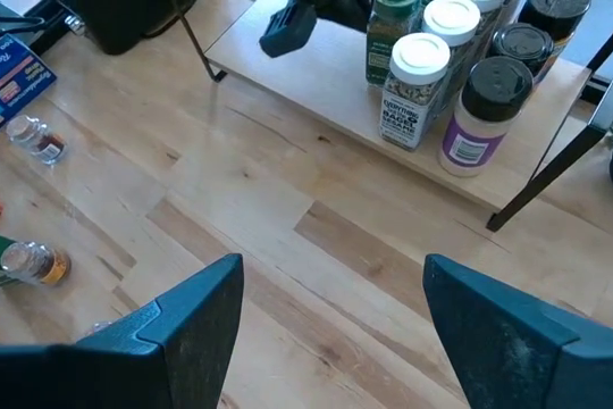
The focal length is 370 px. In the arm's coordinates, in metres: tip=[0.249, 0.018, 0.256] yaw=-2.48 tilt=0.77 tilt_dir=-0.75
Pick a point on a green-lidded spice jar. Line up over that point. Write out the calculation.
Green-lidded spice jar: at (386, 28)
Going straight down, the gripper lands at: (354, 332)
Offset right in the image ≈ 0.045 m
Offset up in the image ≈ 0.250 m
Image right, in the arm's axes = (cos(yaw), sin(yaw)) = (cos(-2.48), sin(-2.48)) = (-0.789, -0.614)
Image up, in the arm's axes = (-sin(yaw), cos(yaw)) = (0.614, -0.789)
Move = offset right × image right + offset up × image up = 0.045 × (-0.789, -0.614) + 0.250 × (0.614, -0.789) = (0.118, -0.225) m
Goal = tip + move = (0.249, 0.018) + (0.118, -0.225) = (0.367, -0.207) m
Distance to move = √(0.118² + (-0.225)²) = 0.254 m
Lined up already (within 0.02 m)? 0.254 ≥ 0.02, so no
